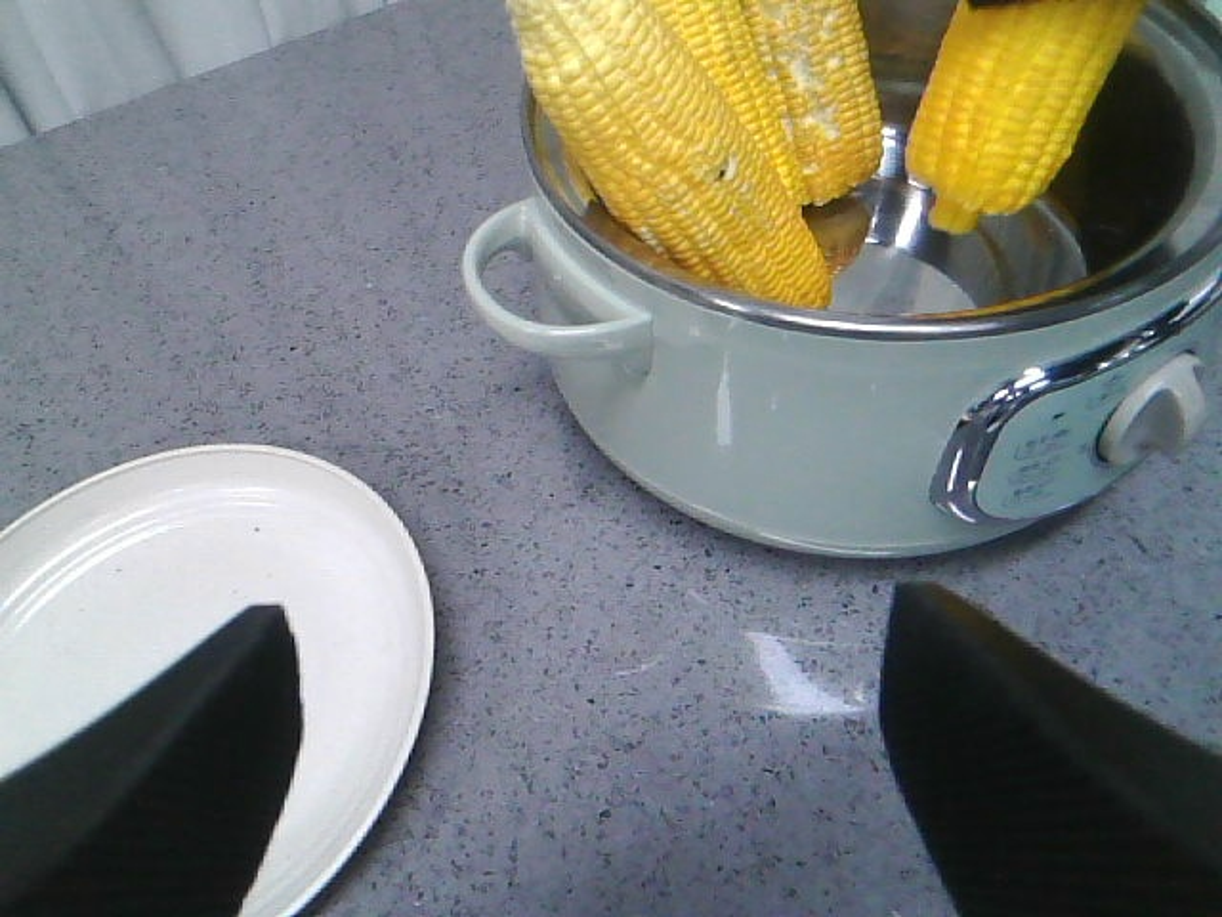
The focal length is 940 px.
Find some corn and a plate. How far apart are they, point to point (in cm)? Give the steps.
Corn: pixel (1020, 71), depth ≈ 24.2 cm
Plate: pixel (149, 553), depth ≈ 38.0 cm
Gap in the image plane ≈ 31.7 cm
Depth gap = 38.0 - 24.2 = 13.8 cm
Distance = √(gap in the image plane² + depth gap²) = √(31.7² + 13.8²) = 34.6 cm
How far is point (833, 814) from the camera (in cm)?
30.6
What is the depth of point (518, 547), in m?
0.378
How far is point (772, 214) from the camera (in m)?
0.309
